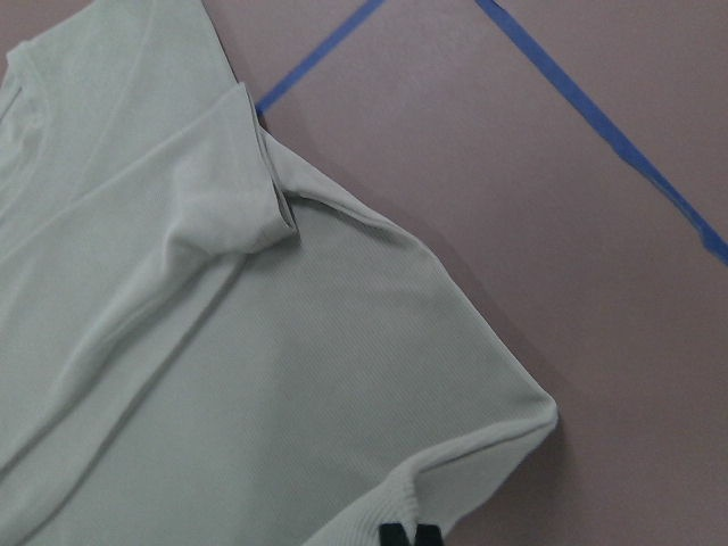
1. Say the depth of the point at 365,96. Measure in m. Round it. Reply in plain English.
It's 0.36 m away.
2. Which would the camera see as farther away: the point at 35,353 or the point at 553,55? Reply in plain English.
The point at 35,353 is the more distant one.
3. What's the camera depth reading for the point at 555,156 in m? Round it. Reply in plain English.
0.31 m, roughly.
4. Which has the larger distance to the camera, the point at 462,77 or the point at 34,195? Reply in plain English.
The point at 34,195.
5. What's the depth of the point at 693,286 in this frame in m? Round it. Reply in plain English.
It's 0.28 m away.
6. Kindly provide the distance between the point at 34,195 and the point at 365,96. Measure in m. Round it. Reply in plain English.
Roughly 0.30 m in a straight line.
